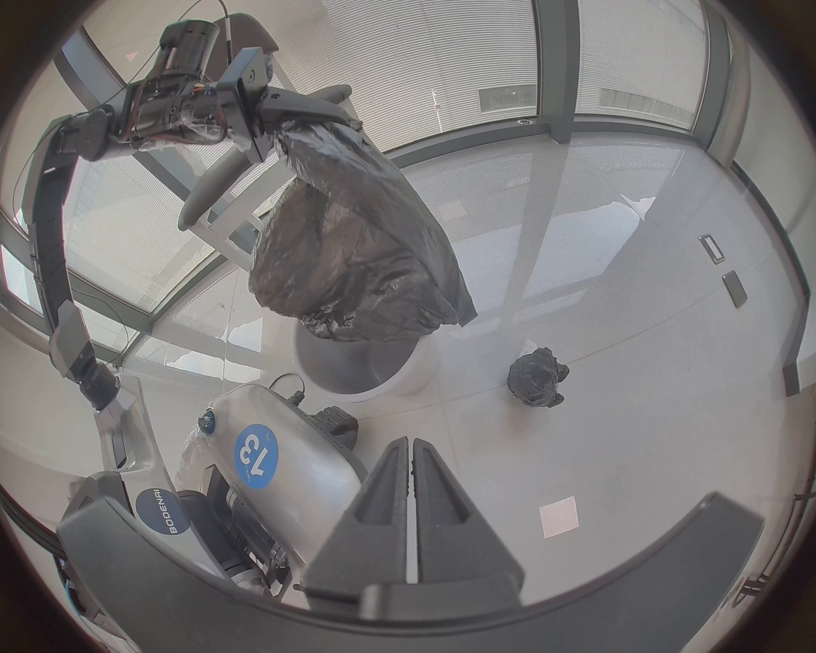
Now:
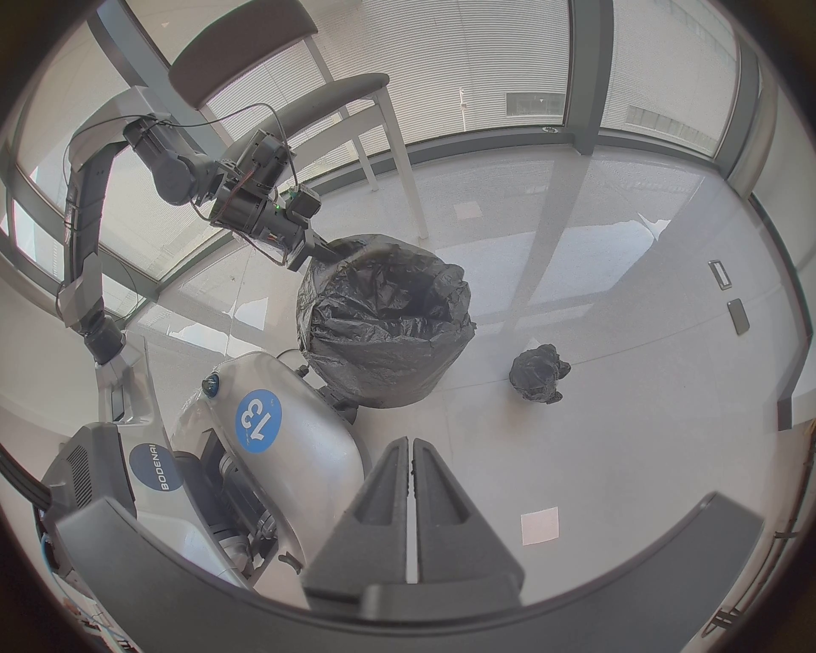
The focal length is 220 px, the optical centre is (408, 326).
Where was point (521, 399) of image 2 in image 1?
[522, 405]
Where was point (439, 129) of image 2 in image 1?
[413, 131]
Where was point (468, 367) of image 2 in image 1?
[465, 375]
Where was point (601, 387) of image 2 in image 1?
[603, 381]
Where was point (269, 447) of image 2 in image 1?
[270, 482]
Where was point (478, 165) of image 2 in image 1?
[457, 164]
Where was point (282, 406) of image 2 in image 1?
[278, 440]
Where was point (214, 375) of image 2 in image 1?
[210, 412]
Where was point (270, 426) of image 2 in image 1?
[268, 461]
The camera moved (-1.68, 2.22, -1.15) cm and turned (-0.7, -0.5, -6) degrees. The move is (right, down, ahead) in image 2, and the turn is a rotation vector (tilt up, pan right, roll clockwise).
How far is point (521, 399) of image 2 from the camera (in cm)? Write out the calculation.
Same point in image 1: (522, 405)
Lens distortion: too large to triangulate
Estimated depth ≈ 42.3 cm
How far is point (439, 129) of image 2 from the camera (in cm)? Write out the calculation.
Same point in image 1: (413, 131)
Lens distortion: too large to triangulate
Estimated depth ≈ 72.1 cm
